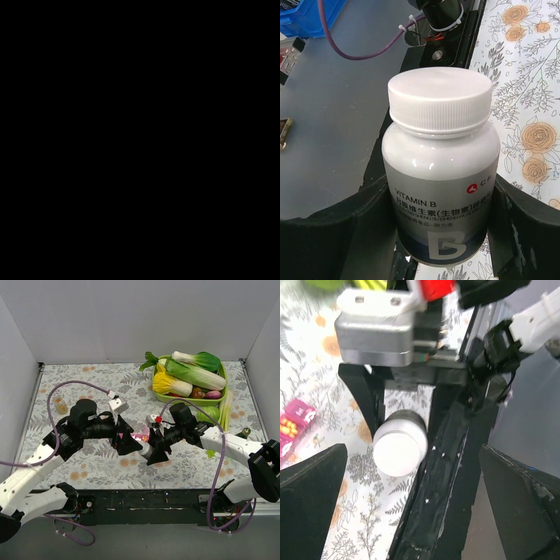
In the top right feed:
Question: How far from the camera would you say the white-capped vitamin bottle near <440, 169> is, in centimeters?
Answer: 7.9

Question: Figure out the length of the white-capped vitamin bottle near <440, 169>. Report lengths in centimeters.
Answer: 9.0

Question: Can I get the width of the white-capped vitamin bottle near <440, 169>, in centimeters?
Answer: 4.5

